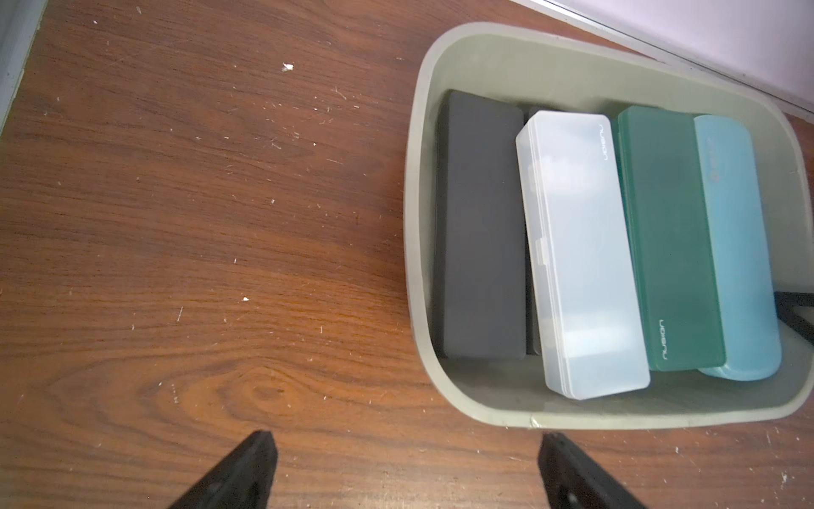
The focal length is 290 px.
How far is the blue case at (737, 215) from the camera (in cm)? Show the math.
Real span ~ 22.8 cm
Opposite edges: (735, 120), (741, 380)
Apparent span = sqrt((741 - 735)**2 + (380 - 120)**2) = 260 px
Distance = focal length * real span / apparent span = 290 * 22.8 / 260 = 25.4 cm
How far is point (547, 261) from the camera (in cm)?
21.0
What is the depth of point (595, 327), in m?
0.205
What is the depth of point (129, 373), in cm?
18.9
